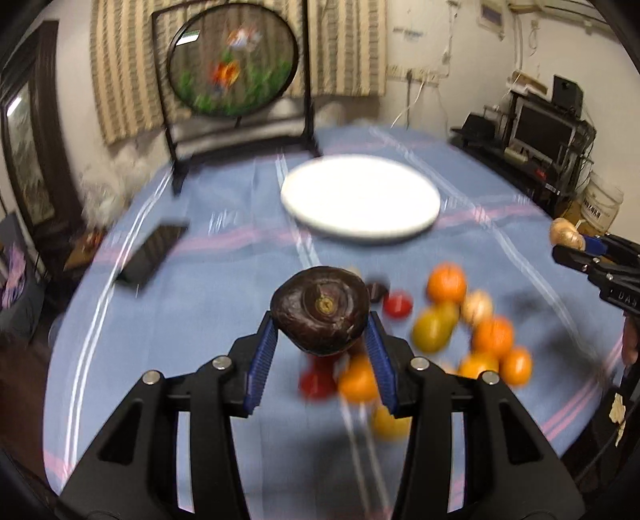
- Which is the more distant of point (x=343, y=393) and point (x=355, y=254)?
- It's point (x=355, y=254).
- Which has the larger depth value, point (x=357, y=62) or point (x=393, y=223)?
- Point (x=357, y=62), it's more distant.
- camera to point (x=373, y=254) distance pls
Measure in m.
- Its depth is about 0.309 m.
- Depth to point (x=208, y=145), please. Measure in m.
- That's 1.053 m.
- Report the depth value at point (x=178, y=365). Measure in m.
- Maybe 0.196 m.
